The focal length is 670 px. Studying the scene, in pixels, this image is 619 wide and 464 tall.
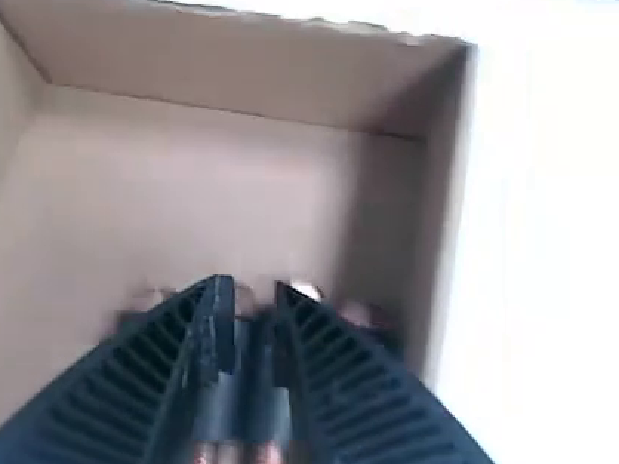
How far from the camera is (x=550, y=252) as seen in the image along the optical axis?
217mm

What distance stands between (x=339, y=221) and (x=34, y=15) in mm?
121

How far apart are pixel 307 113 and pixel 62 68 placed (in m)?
0.092

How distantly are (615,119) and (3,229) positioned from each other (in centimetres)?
21.3

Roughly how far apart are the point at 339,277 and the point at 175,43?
0.092m

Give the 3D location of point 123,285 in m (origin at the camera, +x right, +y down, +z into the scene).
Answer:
(-0.060, 0.017, 0.215)

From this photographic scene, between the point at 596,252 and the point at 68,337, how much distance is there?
0.168 meters

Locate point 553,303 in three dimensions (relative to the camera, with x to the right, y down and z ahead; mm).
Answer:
(75, 22, 211)

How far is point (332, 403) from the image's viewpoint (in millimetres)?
100

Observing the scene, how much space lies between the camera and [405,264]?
0.213 meters

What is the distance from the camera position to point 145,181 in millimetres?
229

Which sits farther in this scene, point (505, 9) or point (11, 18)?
point (505, 9)

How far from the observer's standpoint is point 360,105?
0.222 meters

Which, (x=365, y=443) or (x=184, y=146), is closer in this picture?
(x=365, y=443)

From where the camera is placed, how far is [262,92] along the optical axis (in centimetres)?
22.5

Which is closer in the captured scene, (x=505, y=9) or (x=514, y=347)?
(x=514, y=347)

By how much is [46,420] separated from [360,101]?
154 mm

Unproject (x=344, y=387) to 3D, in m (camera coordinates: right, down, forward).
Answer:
(0.005, 0.024, 0.104)

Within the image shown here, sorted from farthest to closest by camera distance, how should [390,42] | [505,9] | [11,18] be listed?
[505,9]
[11,18]
[390,42]

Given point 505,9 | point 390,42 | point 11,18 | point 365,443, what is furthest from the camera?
point 505,9

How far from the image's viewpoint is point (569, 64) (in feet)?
0.794

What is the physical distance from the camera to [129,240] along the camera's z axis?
0.221 meters

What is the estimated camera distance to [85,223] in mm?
224
